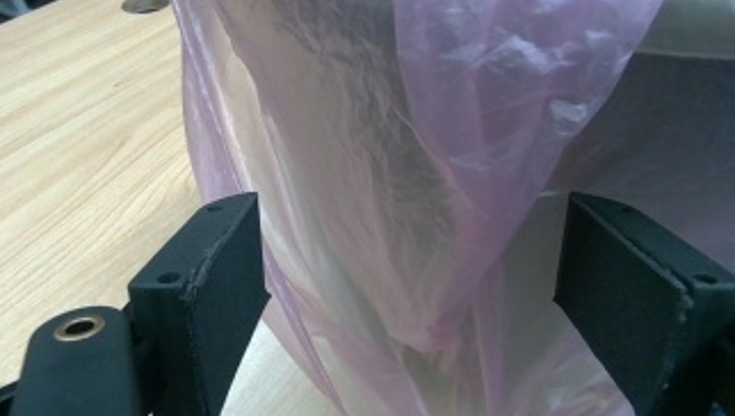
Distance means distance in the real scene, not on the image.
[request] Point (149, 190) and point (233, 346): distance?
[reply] I'd say 265 mm.
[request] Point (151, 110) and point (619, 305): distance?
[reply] It comes to 378 mm.
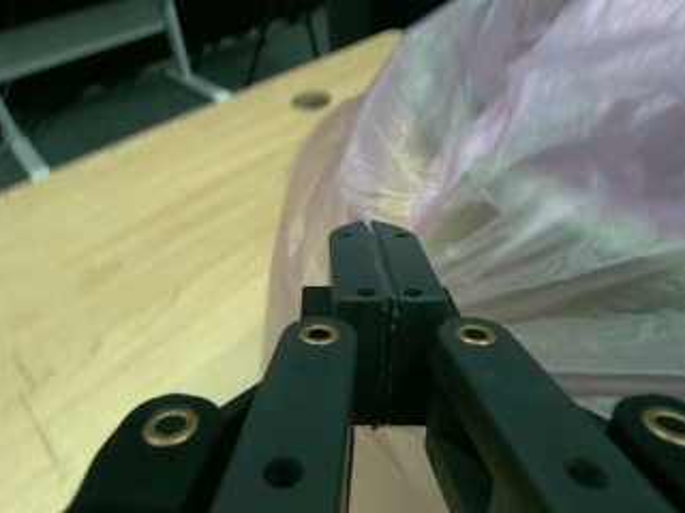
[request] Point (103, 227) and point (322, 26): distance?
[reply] I'd say 2174 mm.
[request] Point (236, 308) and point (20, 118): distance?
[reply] It comes to 2009 mm.
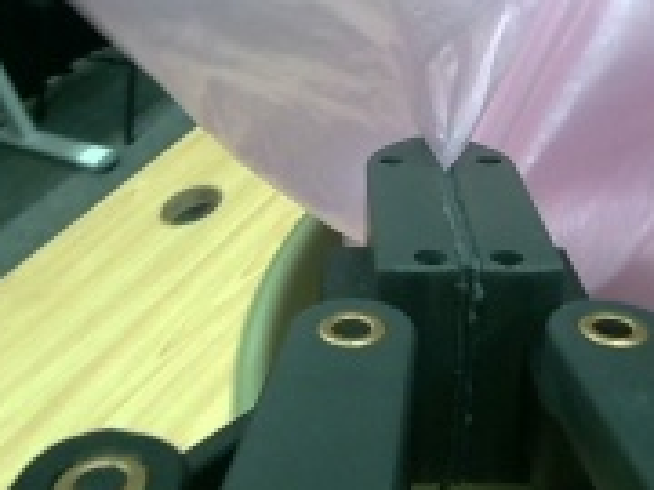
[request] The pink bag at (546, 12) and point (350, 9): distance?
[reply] I'd say 35 mm.
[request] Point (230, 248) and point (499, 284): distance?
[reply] It comes to 484 mm.
